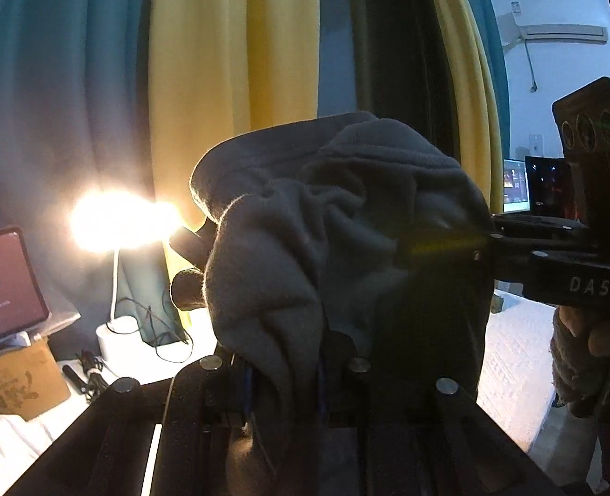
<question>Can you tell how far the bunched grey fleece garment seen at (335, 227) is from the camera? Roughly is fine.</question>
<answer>11 cm or so.</answer>
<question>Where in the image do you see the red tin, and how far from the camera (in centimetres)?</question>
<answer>I can't see the red tin here.</answer>
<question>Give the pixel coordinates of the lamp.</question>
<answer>(121, 222)</answer>
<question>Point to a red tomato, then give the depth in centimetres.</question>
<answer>I can't find the red tomato in this picture.</answer>
